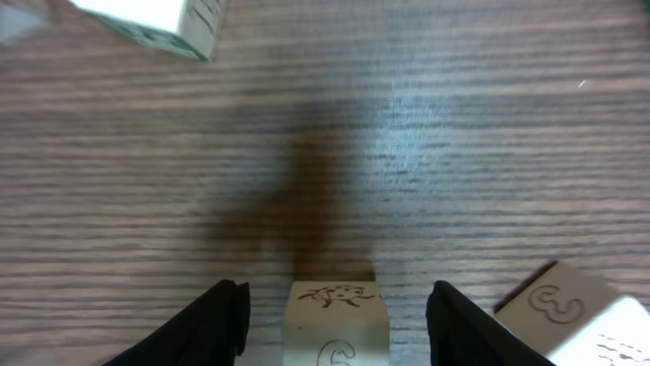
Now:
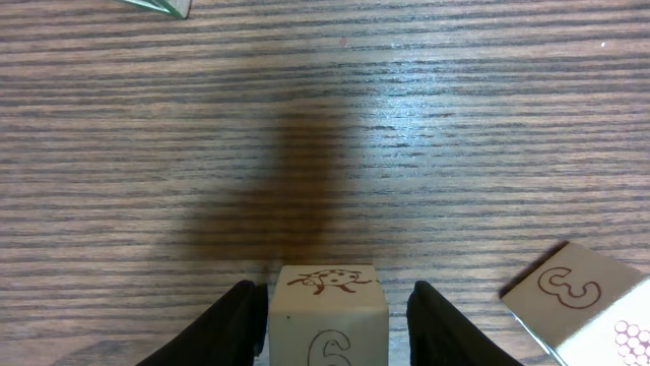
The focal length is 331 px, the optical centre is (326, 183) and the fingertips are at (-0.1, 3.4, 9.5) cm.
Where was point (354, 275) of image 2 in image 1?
[359, 290]
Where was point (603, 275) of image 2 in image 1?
[586, 292]
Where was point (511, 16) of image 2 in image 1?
[499, 58]
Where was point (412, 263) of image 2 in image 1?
[413, 280]
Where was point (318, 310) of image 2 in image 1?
[326, 321]
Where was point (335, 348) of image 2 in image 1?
[341, 356]
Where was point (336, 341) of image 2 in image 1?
[342, 350]
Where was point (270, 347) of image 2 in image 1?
[282, 354]
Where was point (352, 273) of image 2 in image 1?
[357, 289]
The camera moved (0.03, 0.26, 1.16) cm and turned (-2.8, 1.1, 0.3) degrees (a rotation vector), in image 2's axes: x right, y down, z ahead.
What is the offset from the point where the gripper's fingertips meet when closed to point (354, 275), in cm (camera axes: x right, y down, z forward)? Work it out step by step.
Same point in image 1: (359, 290)
Lens distortion: small
Corrected for the turn = (359, 290) rotated by (2.8, -1.1, -0.3) degrees = (353, 272)
Disparity in y = 272 - 275 = -3 px, too small to triangulate
Estimated depth ~ 10.2 cm
Right of the camera = (x - centre x) * depth / focal length = (354 - 326) * 10.2 / 331 = 0.9 cm
Down from the camera = (y - centre y) * depth / focal length = (275 - 183) * 10.2 / 331 = 2.8 cm
From the fingertips = (right, down, depth) - fingertips = (0.9, 2.8, 10.2) - (-0.1, 3.4, 9.5) = (1.0, -0.6, 0.7) cm
Between the fingers? maybe
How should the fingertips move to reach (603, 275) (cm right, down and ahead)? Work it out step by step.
Same point in image 1: (586, 292)
Lens distortion: small
Corrected for the turn = (586, 292) rotated by (2.8, -1.1, -0.3) degrees = (573, 272)
Disparity in x = 573 - 603 = -30 px
Pixels from centre = 573 - 326 = 247 px
Depth = (focal length * move right - pixels from centre * move ahead) / disparity = (331 * 0.03 - 247 * 1.16) / (-30) = (9.93 - 286.52) / (-30) = -276.59 / (-30) = 9.2 cm
Right of the camera ~ 7.9 cm
Down from the camera ~ 2.6 cm
From the fingertips = (right, down, depth) - fingertips = (7.9, 2.6, 9.2) - (-0.1, 3.4, 9.5) = (8.0, -0.8, -0.3) cm
Between the fingers? no
